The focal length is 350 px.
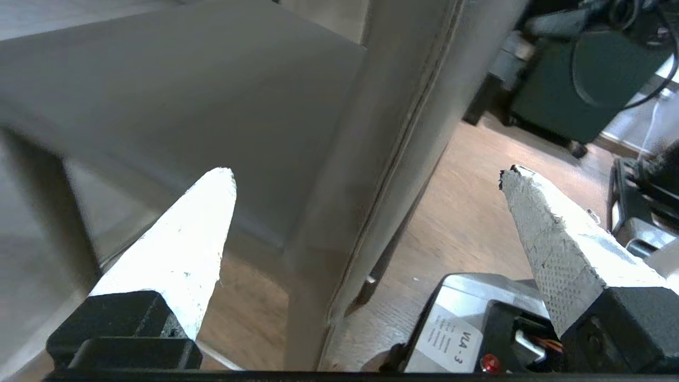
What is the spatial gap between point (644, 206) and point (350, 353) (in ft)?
2.08

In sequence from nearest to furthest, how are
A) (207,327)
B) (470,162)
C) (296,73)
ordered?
(296,73) < (207,327) < (470,162)

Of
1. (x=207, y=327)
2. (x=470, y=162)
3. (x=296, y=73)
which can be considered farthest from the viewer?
(x=470, y=162)

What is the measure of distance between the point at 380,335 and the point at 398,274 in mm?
192

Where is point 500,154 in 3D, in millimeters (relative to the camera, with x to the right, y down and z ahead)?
(744, -188, 1586)

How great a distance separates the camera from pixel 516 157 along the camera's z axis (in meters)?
1.61

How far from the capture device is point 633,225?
0.53 meters

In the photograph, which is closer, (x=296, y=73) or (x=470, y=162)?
(x=296, y=73)

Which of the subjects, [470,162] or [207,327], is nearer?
[207,327]

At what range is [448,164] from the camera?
1.42 m

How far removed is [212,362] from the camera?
70.2 centimetres

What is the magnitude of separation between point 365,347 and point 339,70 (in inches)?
25.02

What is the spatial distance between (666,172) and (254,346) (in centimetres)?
83.7

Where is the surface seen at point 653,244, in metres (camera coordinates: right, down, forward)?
(0.471, 0.073, 0.511)

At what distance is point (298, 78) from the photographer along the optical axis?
43.0 cm

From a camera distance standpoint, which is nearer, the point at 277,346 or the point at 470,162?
the point at 277,346

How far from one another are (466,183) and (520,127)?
0.73m

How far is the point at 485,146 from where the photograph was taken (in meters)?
1.59

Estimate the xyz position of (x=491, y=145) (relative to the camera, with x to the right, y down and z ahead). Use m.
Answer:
(0.714, -0.233, 1.611)

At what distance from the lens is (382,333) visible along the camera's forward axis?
852mm

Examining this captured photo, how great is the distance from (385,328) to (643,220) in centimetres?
57.2

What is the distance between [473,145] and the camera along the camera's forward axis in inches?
61.59

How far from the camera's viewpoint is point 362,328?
33.10 inches
